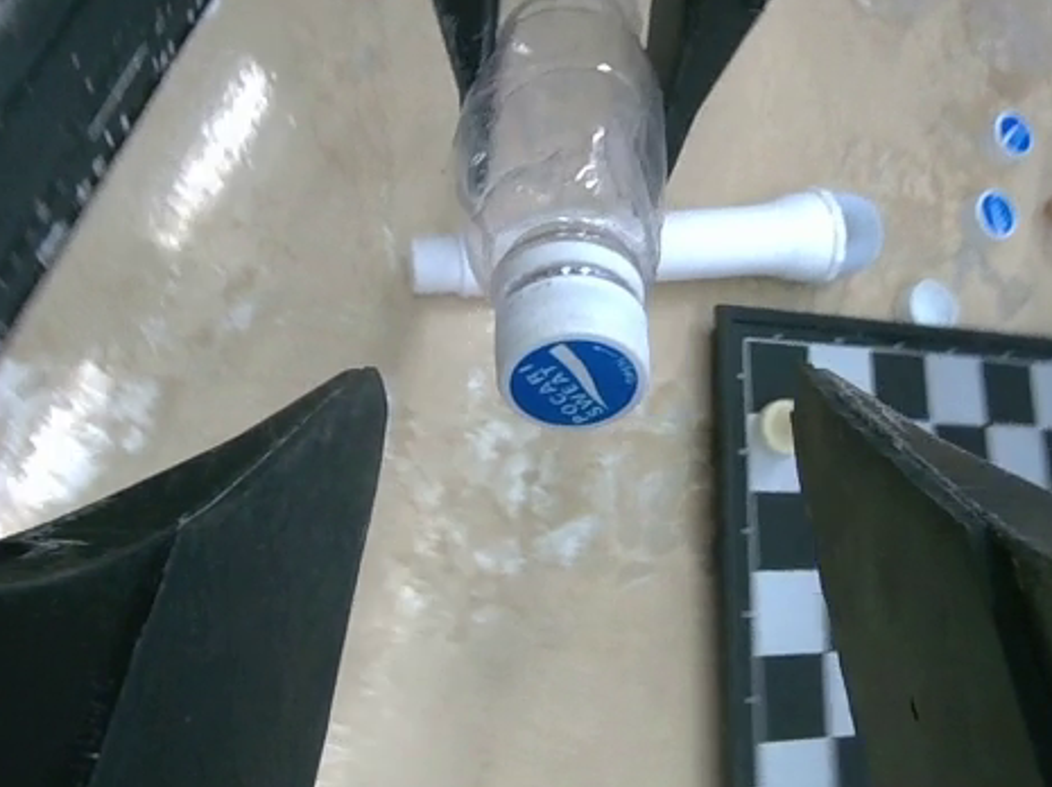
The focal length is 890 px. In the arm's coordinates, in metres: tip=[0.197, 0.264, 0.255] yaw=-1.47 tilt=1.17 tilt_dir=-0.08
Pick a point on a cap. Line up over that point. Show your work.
Cap: at (573, 353)
Spot straight below the gripper: (544, 402)
Gap right in the picture ~ 0.003 m
Gap up in the picture ~ 0.008 m
Picture right, in the arm's axes = (cos(yaw), sin(yaw)) = (cos(-1.47), sin(-1.47)) = (0.101, -0.995)
Picture up, in the arm's axes = (-sin(yaw), cos(yaw)) = (0.995, 0.101)
Move = gap right * picture right + gap up * picture up = 0.003 * (0.101, -0.995) + 0.008 * (0.995, 0.101) = (0.008, -0.002) m
Target = tip + move = (0.197, 0.264) + (0.008, -0.002) = (0.205, 0.262) m
Length of the move = sqrt(0.008**2 + (-0.002)**2) = 0.008 m
Lined up already (within 0.02 m)? 0.008 < 0.02, so yes
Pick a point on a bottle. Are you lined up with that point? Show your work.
Bottle: at (559, 132)
Spot straight below the gripper: (544, 402)
Gap right in the picture ~ 0.007 m
Gap up in the picture ~ 0.061 m
Picture right, in the arm's axes = (cos(yaw), sin(yaw)) = (cos(-1.47), sin(-1.47)) = (0.101, -0.995)
Picture up, in the arm's axes = (-sin(yaw), cos(yaw)) = (0.995, 0.101)
Move = gap right * picture right + gap up * picture up = 0.007 * (0.101, -0.995) + 0.061 * (0.995, 0.101) = (0.061, -0.001) m
Target = tip + move = (0.197, 0.264) + (0.061, -0.001) = (0.258, 0.263) m
Length of the move = sqrt(0.061**2 + (-0.001)**2) = 0.061 m
Lined up (within 0.02 m)? 0.061 >= 0.02, so no
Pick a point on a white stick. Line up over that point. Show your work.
White stick: at (811, 236)
Spot straight below the gripper: (544, 402)
Gap right in the picture ~ 0.198 m
Gap up in the picture ~ 0.108 m
Picture right, in the arm's axes = (cos(yaw), sin(yaw)) = (cos(-1.47), sin(-1.47)) = (0.101, -0.995)
Picture up, in the arm's axes = (-sin(yaw), cos(yaw)) = (0.995, 0.101)
Move = gap right * picture right + gap up * picture up = 0.198 * (0.101, -0.995) + 0.108 * (0.995, 0.101) = (0.127, -0.186) m
Target = tip + move = (0.197, 0.264) + (0.127, -0.186) = (0.324, 0.078) m
Length of the move = sqrt(0.127**2 + (-0.186)**2) = 0.225 m
Lined up already (within 0.02 m)? 0.225 >= 0.02, so no
